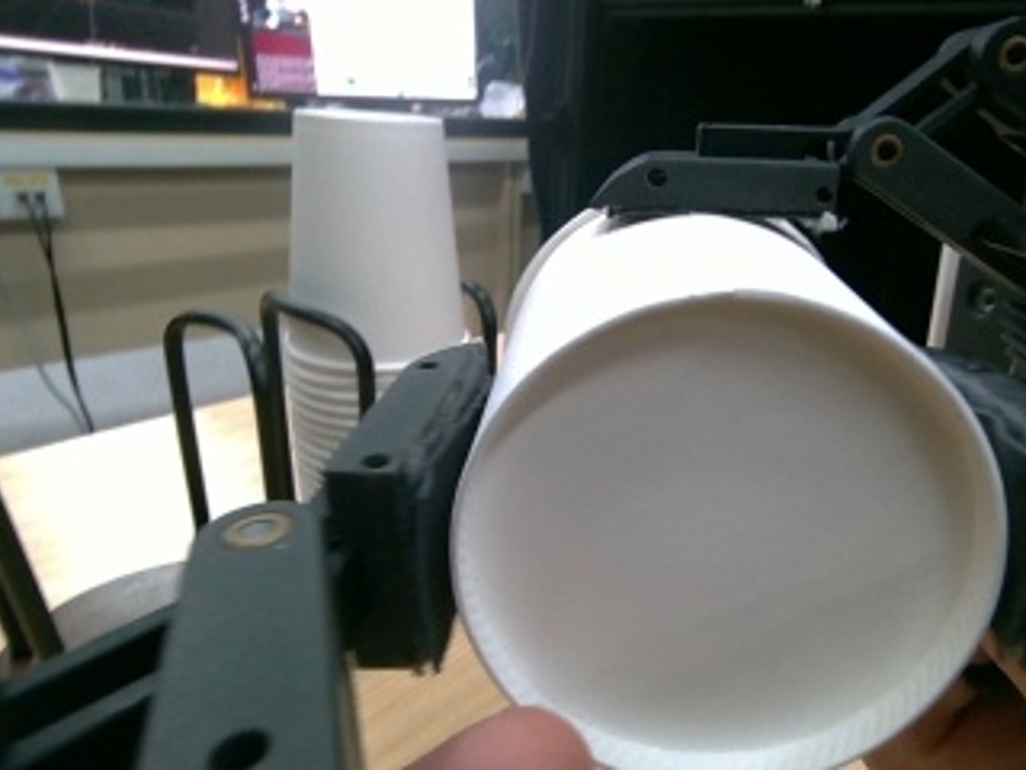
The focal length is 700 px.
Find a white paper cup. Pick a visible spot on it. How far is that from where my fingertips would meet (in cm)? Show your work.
Where the fingertips would meet: at (688, 424), depth ≈ 11.2 cm
White paper cup: at (732, 530), depth ≈ 7.5 cm
Forward = object depth - fingertip depth = 7.5 - 11.2 = -3.7 cm
Right of the fingertips ≈ 0.1 cm
Down from the fingertips ≈ 0.9 cm
Total distance = √(forward² + right² + down²) = √((-3.7)² + 0.1² + 0.9²) = 3.8 cm
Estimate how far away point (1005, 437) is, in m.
0.078
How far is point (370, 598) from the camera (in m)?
0.074
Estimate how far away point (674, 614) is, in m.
0.077
